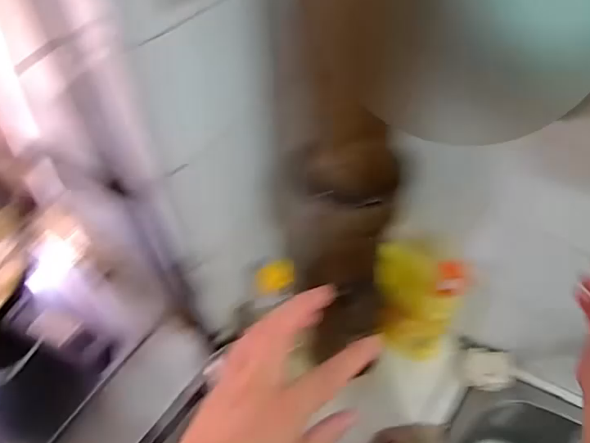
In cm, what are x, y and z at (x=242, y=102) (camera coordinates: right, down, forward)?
(-5.9, -13.4, 55.7)

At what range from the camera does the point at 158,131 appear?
0.481 metres

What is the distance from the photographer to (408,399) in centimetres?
81.8

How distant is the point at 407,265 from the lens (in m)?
0.705

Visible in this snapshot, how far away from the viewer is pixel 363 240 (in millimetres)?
616

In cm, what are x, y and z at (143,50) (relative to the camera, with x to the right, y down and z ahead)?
(-13.8, -15.5, 42.7)

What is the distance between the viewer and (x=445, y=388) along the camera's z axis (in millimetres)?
825

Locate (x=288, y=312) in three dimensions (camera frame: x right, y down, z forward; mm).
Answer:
(-4, 57, 315)

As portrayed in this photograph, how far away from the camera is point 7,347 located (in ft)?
2.144

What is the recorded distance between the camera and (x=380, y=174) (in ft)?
1.795

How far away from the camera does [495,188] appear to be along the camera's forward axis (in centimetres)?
57.4

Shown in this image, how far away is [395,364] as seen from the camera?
2.729ft
